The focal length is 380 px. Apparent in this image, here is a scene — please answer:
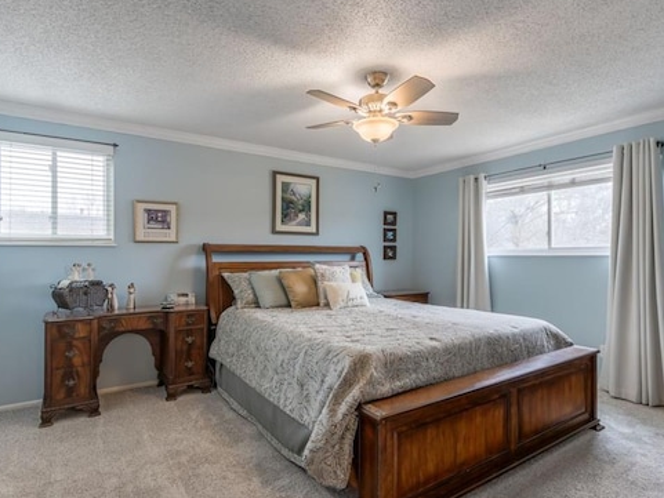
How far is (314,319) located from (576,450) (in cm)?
196

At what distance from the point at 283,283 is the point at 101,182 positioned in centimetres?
197

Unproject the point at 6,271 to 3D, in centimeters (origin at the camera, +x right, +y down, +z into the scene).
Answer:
(-273, 18, 303)

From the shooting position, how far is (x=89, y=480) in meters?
2.08

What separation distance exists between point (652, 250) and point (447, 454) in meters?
2.76

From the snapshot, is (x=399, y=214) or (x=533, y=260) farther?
(x=399, y=214)

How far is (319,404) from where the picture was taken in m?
2.06

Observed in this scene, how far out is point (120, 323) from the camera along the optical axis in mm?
3134

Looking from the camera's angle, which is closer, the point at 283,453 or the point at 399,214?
the point at 283,453

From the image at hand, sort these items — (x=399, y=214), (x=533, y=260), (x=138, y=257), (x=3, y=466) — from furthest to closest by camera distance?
(x=399, y=214), (x=533, y=260), (x=138, y=257), (x=3, y=466)

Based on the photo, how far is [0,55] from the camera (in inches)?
89.9

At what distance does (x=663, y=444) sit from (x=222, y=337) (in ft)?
11.0

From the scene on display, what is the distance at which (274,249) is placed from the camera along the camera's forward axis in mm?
4397

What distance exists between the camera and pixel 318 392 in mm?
2106

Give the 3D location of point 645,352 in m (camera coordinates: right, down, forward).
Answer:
(2.66, 0.89, 3.41)

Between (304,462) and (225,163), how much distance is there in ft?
10.5

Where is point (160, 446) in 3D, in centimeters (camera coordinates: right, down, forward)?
(-116, 133, 250)

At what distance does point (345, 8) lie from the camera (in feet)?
6.30

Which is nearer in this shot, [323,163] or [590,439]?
[590,439]

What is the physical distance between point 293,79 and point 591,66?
197cm

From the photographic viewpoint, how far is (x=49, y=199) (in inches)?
127

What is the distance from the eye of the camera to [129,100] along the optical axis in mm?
3010

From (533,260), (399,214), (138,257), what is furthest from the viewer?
(399,214)
